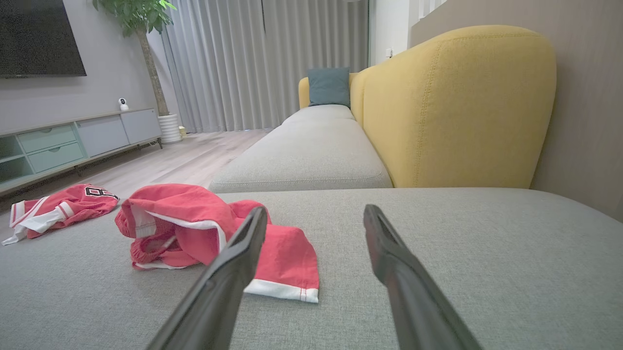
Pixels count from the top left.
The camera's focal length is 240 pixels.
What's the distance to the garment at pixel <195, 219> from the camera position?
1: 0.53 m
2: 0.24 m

2

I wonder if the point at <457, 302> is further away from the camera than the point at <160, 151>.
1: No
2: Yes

1

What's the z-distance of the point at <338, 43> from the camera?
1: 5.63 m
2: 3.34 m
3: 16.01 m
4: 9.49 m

2

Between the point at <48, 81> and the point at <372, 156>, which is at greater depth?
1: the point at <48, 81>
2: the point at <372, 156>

1

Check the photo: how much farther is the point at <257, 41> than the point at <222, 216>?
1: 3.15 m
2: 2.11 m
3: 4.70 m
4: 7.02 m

1

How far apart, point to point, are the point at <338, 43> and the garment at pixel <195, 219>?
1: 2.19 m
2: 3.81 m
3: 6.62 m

2

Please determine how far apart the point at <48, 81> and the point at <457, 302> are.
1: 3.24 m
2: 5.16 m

1

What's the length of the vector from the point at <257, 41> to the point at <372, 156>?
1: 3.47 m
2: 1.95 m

1

